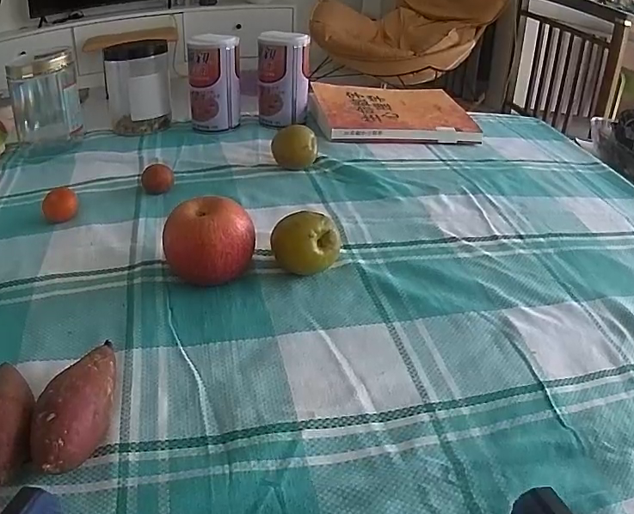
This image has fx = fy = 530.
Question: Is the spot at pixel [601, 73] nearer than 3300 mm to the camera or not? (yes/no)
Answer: yes

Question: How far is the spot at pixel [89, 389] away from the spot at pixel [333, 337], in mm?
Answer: 157 mm

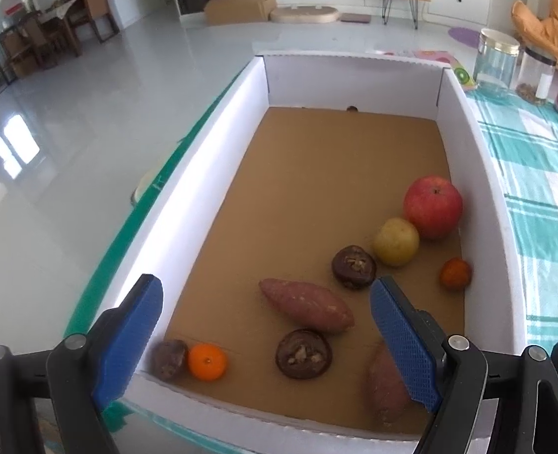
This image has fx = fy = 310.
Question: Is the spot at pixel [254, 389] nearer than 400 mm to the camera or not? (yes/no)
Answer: yes

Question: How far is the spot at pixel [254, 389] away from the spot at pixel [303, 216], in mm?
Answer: 212 mm

